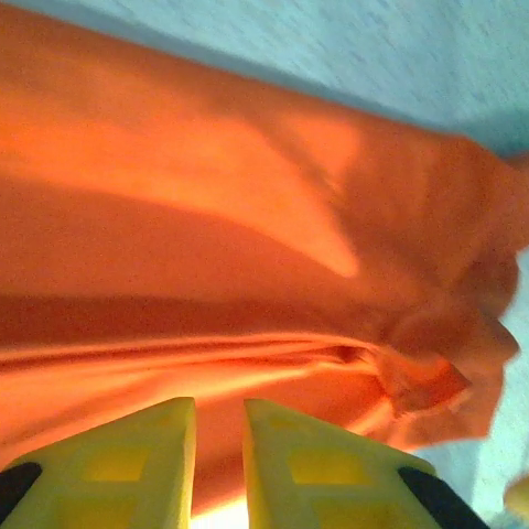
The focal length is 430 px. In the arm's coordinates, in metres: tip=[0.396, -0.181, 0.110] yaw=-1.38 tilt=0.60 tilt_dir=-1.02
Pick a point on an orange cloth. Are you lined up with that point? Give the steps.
Orange cloth: pixel (110, 226)
Spot straight below the gripper: (94, 298)
Error right in the picture ≈ 0.010 m
Error up in the picture ≈ 0.027 m
Picture right, in the arm's axes = (cos(yaw), sin(yaw)) = (cos(-1.38), sin(-1.38)) = (0.190, -0.982)
Picture up, in the arm's axes = (-sin(yaw), cos(yaw)) = (0.982, 0.190)
Move = error right × picture right + error up × picture up = 0.010 × (0.190, -0.982) + 0.027 × (0.982, 0.190) = (0.028, -0.005) m
Goal = tip + move = (0.396, -0.181) + (0.028, -0.005) = (0.424, -0.186) m
Length of the move = √(0.028² + (-0.005)²) = 0.028 m
Lined up (within 0.02 m)? 0.028 ≥ 0.02, so no
